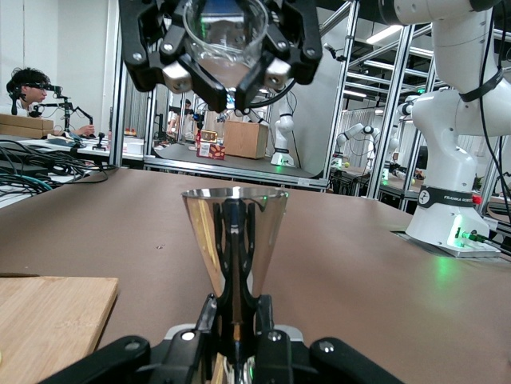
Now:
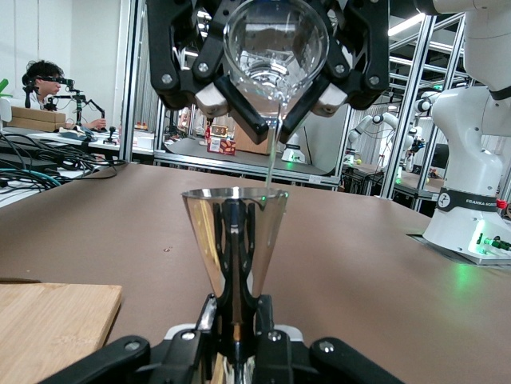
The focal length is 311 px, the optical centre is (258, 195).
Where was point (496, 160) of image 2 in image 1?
[469, 158]
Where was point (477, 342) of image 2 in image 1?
[450, 323]
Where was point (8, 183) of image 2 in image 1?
[0, 188]
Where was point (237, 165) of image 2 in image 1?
[227, 169]
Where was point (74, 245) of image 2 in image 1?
[69, 244]
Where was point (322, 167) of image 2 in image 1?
[311, 170]
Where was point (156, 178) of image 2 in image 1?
[147, 181]
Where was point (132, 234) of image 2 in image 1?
[126, 233]
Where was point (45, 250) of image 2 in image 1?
[42, 249]
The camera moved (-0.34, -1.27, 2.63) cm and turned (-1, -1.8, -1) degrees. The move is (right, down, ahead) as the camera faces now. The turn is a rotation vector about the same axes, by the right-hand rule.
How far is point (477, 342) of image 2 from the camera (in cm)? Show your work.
In image 1: (450, 323)
Lens distortion: small
With the camera's turn undone = (450, 323) rotated by (1, 1.8, 1) degrees = (460, 323)
Parallax in y = 323 - 342 = -19 px
Pixels from centre = 323 - 195 = 128 px
Depth = (focal length × move down - pixels from centre × move ahead) / parallax = (311 × (-1.27) - 128 × 2.63) / (-19) = (-394.97 - 336.64) / (-19) = -731.61 / (-19) = 38.5 cm
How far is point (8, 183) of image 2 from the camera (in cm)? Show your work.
In image 1: (0, 188)
Lens distortion: small
With the camera's turn undone = (0, 188) rotated by (1, 1.8, 1) degrees = (16, 178)
Parallax in x = 16 - 8 = 8 px, too small to triangulate
Depth by eye ≈ 73.2 cm
